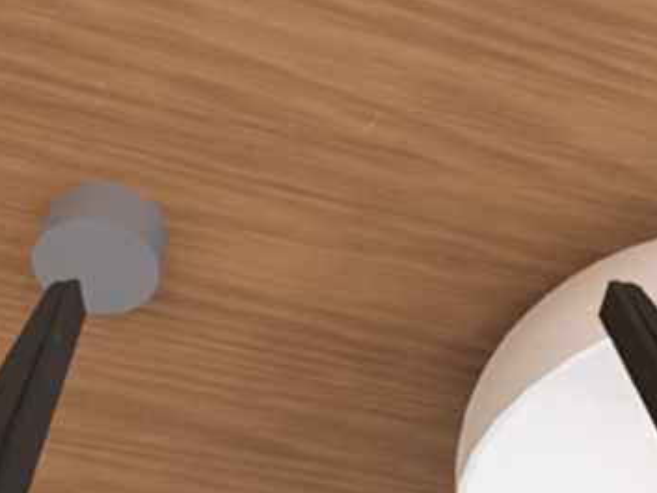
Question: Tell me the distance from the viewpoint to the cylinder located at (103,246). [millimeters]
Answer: Maybe 241 mm.

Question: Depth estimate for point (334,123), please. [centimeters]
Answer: Depth: 23.9 cm.

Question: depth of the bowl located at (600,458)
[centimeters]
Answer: It's 34.0 cm away.

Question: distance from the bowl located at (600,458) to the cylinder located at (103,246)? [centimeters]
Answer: The distance is about 24.2 cm.

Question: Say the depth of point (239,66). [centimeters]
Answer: I'd say 22.3 cm.

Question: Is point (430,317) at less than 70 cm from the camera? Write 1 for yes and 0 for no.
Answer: 1

